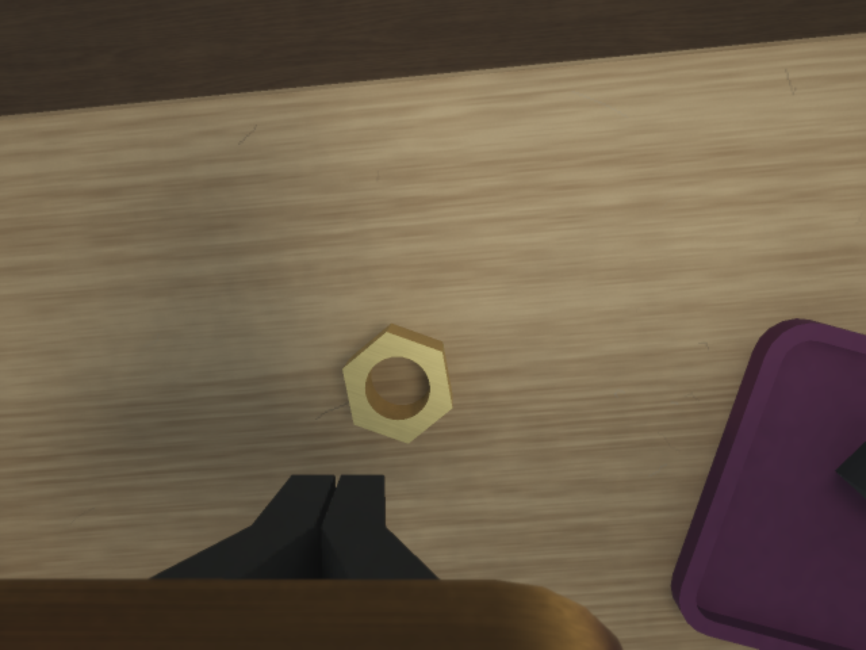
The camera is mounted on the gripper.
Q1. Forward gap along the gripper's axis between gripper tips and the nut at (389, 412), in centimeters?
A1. 13.1 cm

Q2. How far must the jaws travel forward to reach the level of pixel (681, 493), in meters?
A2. 0.142 m

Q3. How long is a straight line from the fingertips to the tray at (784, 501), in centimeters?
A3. 22.0 cm

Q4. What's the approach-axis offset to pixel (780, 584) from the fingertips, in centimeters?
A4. 13.9 cm

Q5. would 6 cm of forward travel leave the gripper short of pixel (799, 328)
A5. yes

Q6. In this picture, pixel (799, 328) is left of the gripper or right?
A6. right

